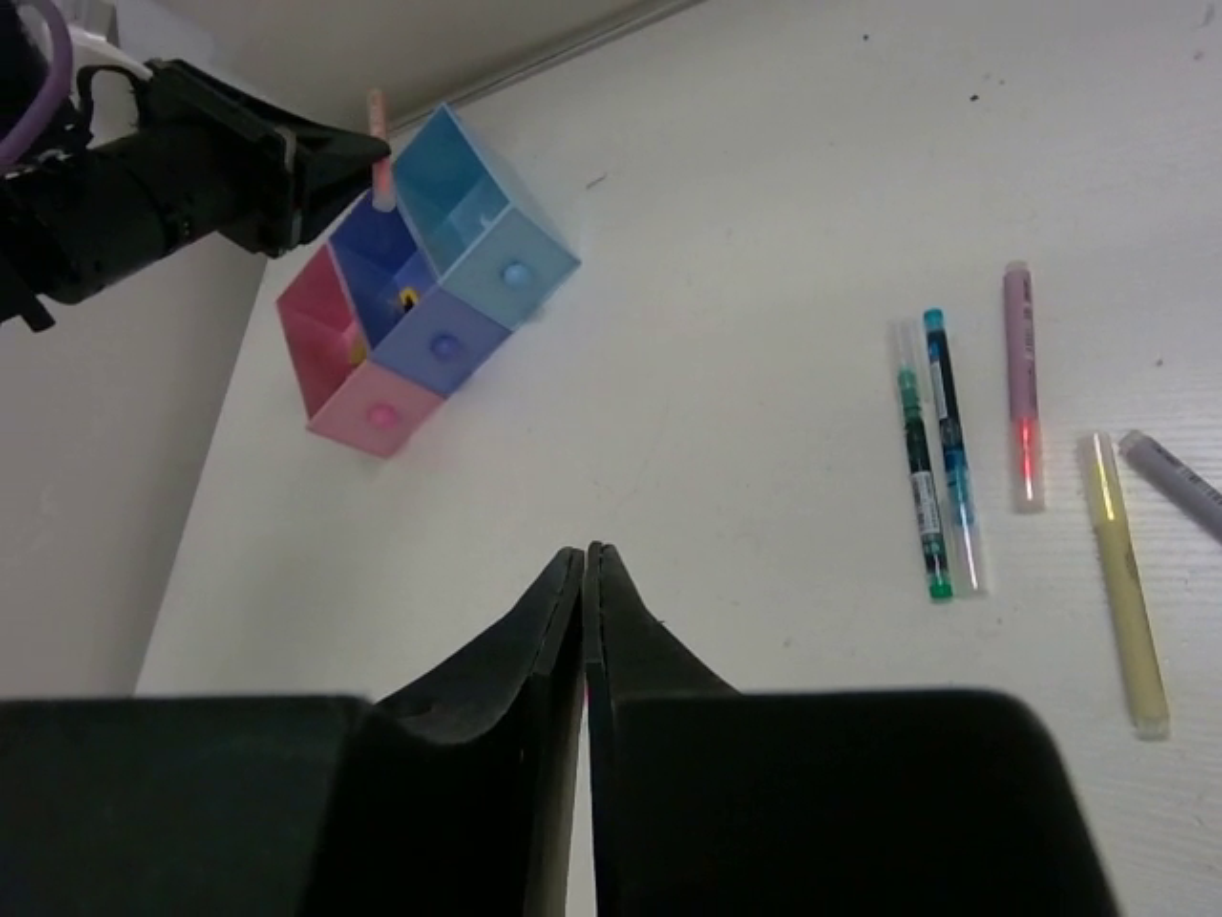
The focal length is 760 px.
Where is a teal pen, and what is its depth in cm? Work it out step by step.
Location: (948, 449)
Endpoints: (934, 308), (971, 590)
Size in pixels = sqrt((971 - 934)^2 + (590 - 308)^2) = 284 px
Real size: about 13.9 cm
Depth = focal length * real size / size in pixels = 760 * 13.9 / 284 = 37.2 cm
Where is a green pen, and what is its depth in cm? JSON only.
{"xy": [921, 490], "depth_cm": 34.9}
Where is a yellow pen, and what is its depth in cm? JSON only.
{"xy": [1121, 585], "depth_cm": 29.3}
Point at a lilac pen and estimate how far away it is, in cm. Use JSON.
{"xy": [1180, 478], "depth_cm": 29.1}
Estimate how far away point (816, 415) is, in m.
0.400
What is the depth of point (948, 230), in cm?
39.0
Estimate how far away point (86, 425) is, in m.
0.749
